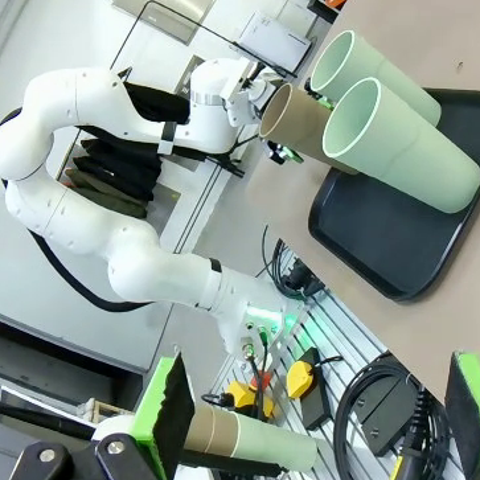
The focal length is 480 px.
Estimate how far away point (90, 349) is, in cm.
428.3
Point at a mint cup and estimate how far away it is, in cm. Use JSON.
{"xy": [373, 134], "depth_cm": 41.7}
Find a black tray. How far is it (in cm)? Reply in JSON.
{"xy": [388, 236], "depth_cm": 59.8}
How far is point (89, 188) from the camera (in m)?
3.703
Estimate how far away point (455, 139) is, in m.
0.557
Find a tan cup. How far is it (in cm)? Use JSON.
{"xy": [294, 120], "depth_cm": 63.2}
